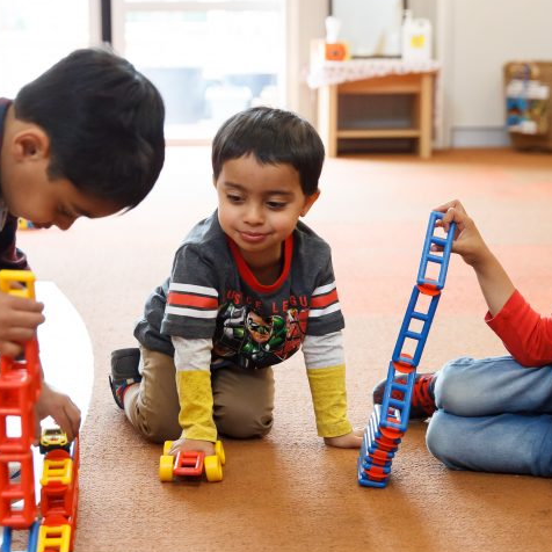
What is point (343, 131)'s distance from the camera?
187 inches

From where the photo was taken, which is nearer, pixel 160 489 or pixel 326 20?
pixel 160 489

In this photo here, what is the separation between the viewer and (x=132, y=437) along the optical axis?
4.54ft

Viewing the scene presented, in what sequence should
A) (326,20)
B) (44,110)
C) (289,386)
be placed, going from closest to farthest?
(44,110), (289,386), (326,20)

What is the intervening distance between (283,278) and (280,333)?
7 cm

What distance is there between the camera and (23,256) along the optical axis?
3.72 feet

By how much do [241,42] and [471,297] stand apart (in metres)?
3.34

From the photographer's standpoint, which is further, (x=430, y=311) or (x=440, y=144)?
(x=440, y=144)

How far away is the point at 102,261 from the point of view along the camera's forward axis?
2537mm

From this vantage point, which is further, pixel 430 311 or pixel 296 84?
pixel 296 84

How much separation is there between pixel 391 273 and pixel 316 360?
1067 mm

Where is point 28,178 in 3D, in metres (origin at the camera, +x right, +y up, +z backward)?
(-0.22, 0.09, -0.91)

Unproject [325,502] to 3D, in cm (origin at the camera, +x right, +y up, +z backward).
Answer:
(6, -26, -118)

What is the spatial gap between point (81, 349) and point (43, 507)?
0.73 m

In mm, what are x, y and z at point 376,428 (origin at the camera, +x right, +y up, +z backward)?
(120, -183, -1216)

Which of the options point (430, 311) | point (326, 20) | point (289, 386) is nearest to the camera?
point (430, 311)

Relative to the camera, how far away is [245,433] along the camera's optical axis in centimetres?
138

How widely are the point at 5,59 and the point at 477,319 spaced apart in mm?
3794

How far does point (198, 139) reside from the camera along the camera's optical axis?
5.18 meters

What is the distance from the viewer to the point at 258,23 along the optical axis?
5.16m

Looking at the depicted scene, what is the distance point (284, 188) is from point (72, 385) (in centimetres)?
54

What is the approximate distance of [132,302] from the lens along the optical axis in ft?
6.90

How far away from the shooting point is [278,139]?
1252 mm
